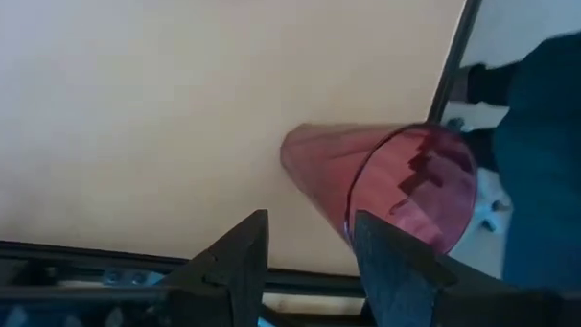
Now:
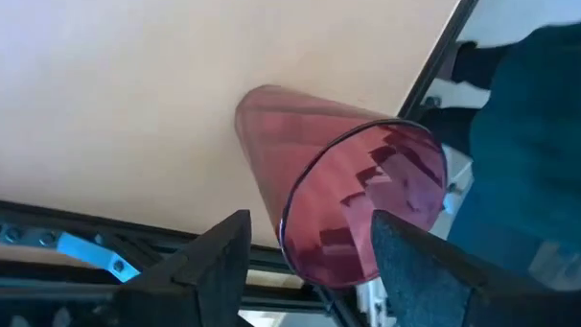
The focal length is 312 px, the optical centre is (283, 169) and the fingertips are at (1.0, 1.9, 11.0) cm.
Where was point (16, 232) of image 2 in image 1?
[115, 275]
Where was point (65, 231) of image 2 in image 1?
[153, 271]
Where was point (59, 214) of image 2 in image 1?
[145, 258]
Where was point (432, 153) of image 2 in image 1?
[465, 157]
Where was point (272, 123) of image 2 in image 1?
[319, 150]
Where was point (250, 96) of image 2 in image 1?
[291, 134]
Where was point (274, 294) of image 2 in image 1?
[342, 321]
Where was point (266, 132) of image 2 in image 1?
[315, 159]
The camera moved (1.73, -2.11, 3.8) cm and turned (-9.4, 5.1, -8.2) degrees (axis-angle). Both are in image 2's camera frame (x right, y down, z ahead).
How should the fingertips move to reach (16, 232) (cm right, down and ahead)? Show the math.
Same point in image 1: (115, 275)
Lens distortion: small
Without the rotation = (115, 275) rotated by (9.4, -5.1, 8.2) degrees = (74, 198)
Parallax in x = 74 - 16 = 58 px
Pixels from centre = 74 - 283 = -209 px
Depth = (focal length · move right - pixels from centre · move ahead) / parallax = (312 · 1.73 - (-209) · 3.8) / 58 = (539.76 - (-794.2)) / 58 = 1333.96 / 58 = 23.0 cm
Right of the camera ≈ -20.0 cm
Down from the camera ≈ 4.7 cm
Offset = (right, down, depth) - fingertips = (-20.0, 4.7, 23.0) - (1.0, 1.9, 11.0) = (-21.0, 2.8, 12.0) cm
Between the fingers? no
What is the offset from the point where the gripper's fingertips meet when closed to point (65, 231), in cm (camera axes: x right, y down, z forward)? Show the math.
Same point in image 1: (153, 271)
Lens distortion: small
Without the rotation = (153, 271) rotated by (9.4, -5.1, 8.2) degrees = (114, 199)
Parallax in x = 114 - 65 = 49 px
Pixels from centre = 114 - 283 = -169 px
Depth = (focal length · move right - pixels from centre · move ahead) / parallax = (312 · 1.73 - (-169) · 3.8) / 49 = (539.76 - (-642.2)) / 49 = 1181.96 / 49 = 24.1 cm
Right of the camera ≈ -17.1 cm
Down from the camera ≈ 4.9 cm
Offset = (right, down, depth) - fingertips = (-17.1, 4.9, 24.1) - (1.0, 1.9, 11.0) = (-18.1, 3.0, 13.1) cm
Between the fingers? no
